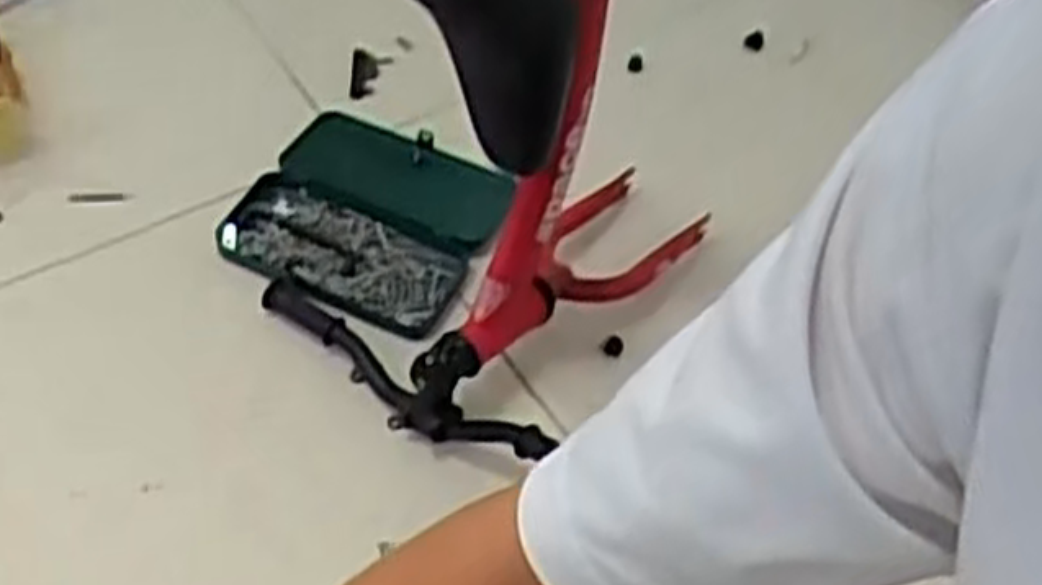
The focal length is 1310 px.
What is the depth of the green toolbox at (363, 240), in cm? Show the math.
Edges: (243, 194), (460, 294)
Physical size ≈ 24.7 cm
Apparent size = sqrt((460 - 243)^2 + (294 - 194)^2) = 239 px
Distance from the camera = focal length * physical size / apparent size = 1310 * 24.7 / 239 = 135.4 cm
